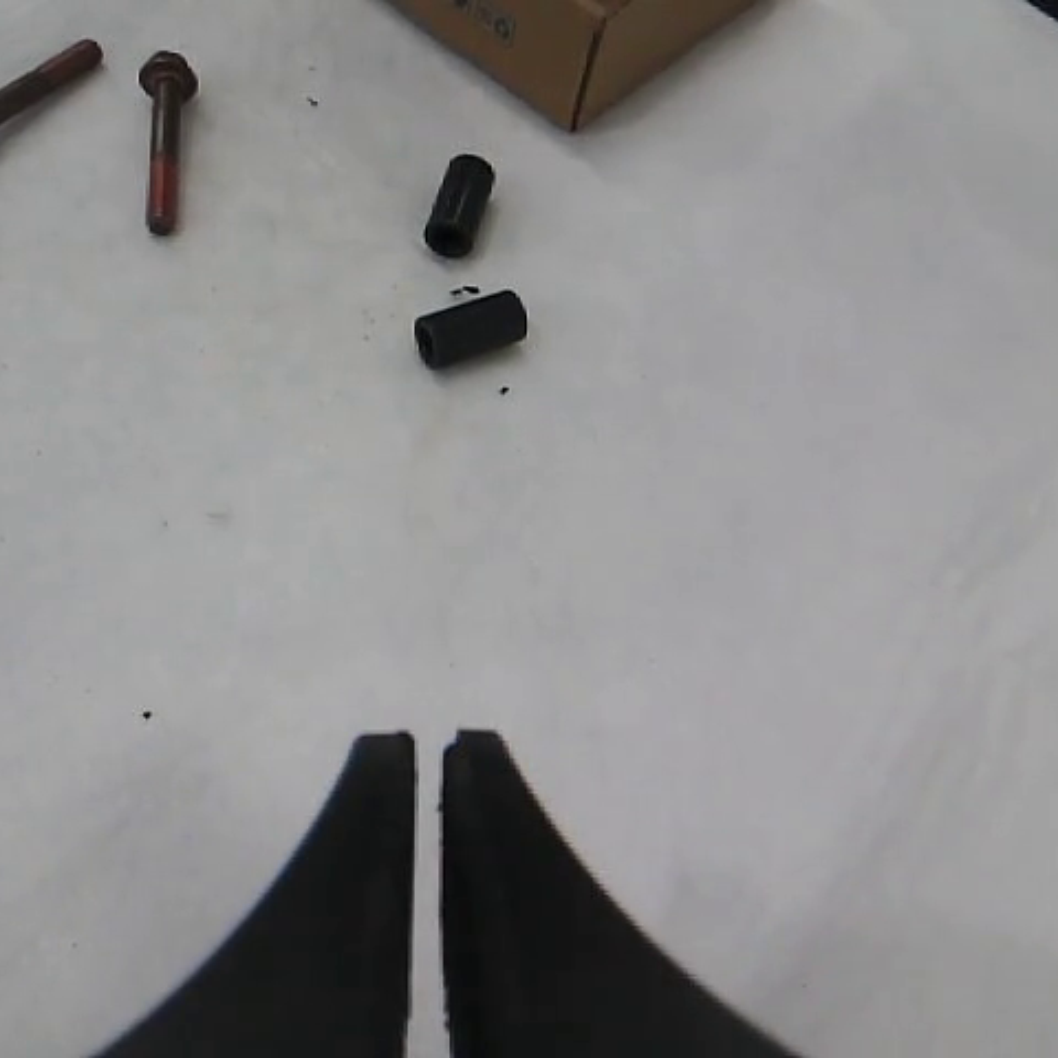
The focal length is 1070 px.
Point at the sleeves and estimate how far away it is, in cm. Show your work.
Pixel: (459, 203)
Endpoints: (442, 257), (476, 154)
Span in pixels = √((476 − 442)² + (257 − 154)²) = 108 px
True span ≈ 3.9 cm
Distance = focal length × true span / span in pixels = 1070 × 3.9 / 108 = 38.6 cm
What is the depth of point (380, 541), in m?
0.324
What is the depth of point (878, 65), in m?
0.457
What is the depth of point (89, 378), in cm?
34.1
